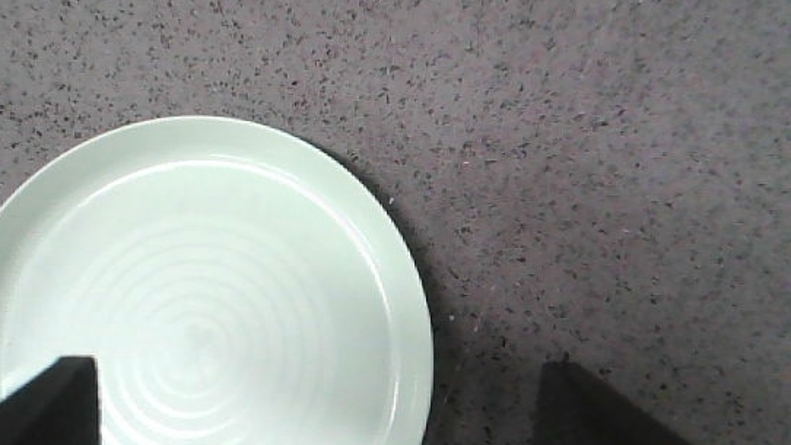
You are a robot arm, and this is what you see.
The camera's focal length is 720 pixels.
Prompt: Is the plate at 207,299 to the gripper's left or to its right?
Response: left

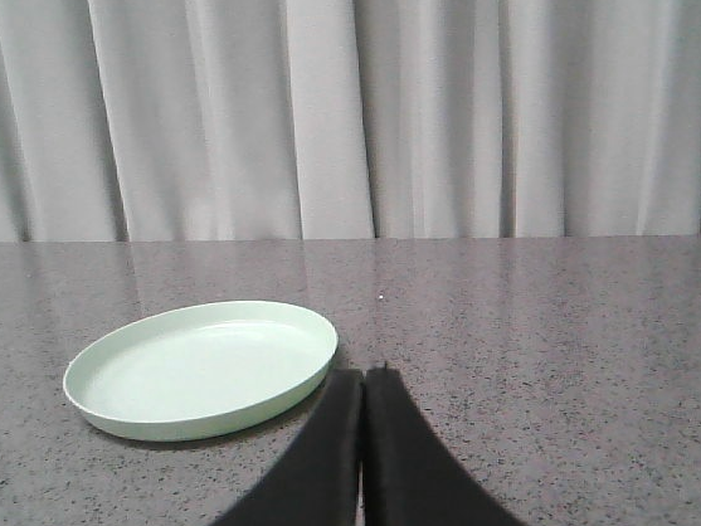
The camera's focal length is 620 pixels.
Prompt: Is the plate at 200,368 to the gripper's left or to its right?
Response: left

